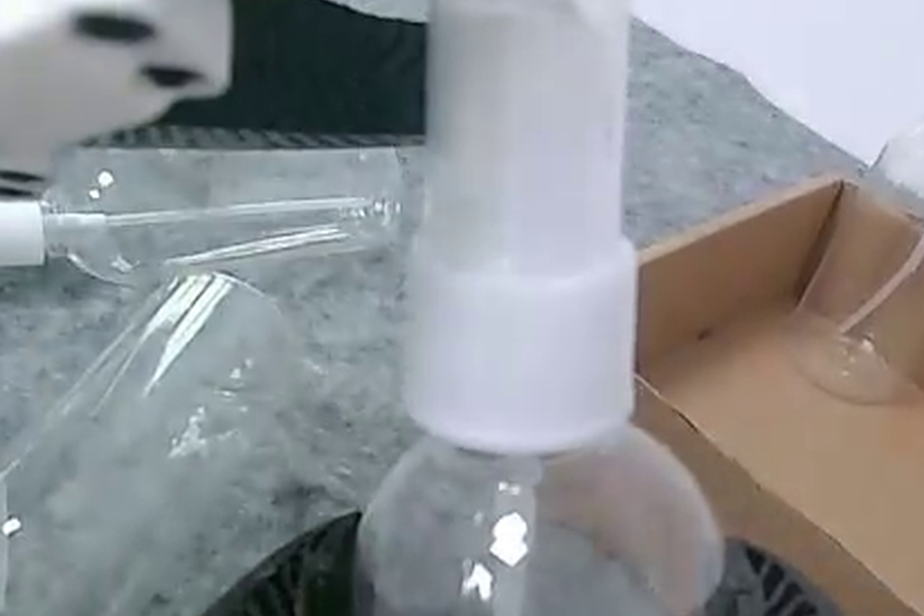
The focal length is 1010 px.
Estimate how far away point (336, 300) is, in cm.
32.3
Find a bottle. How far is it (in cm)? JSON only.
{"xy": [136, 216], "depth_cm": 32.9}
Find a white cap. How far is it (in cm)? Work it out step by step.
Location: (524, 261)
Endpoints: (429, 208), (622, 214)
Span in the image = √((622 - 429)² + (214 - 208)²) = 193 px
True span ≈ 2.0 cm
Depth = focal length × true span / span in the image = 1010 × 2.0 / 193 = 10.5 cm
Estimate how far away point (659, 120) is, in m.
0.485
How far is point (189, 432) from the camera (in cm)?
26.7
